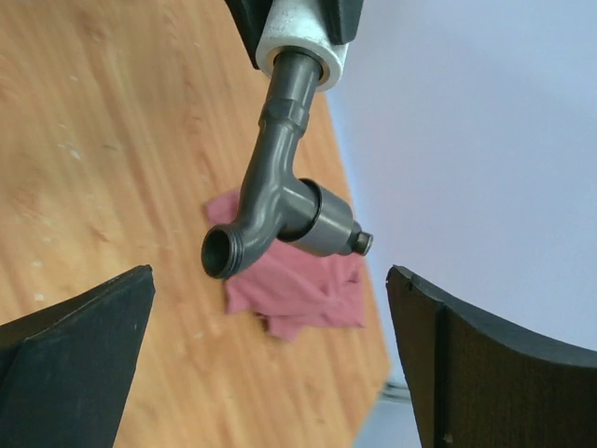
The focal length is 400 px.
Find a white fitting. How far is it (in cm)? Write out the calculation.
Pixel: (296, 22)
Endpoints: (264, 29), (345, 54)
Apparent span = √((345 − 264)² + (54 − 29)²) = 85 px
Physical span ≈ 3.4 cm
Depth = focal length × physical span ÷ apparent span = 400 × 3.4 ÷ 85 = 16.0 cm
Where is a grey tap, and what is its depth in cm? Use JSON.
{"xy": [290, 212], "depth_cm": 15.7}
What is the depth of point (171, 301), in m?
0.422
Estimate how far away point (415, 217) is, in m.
0.737
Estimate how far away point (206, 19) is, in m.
0.503
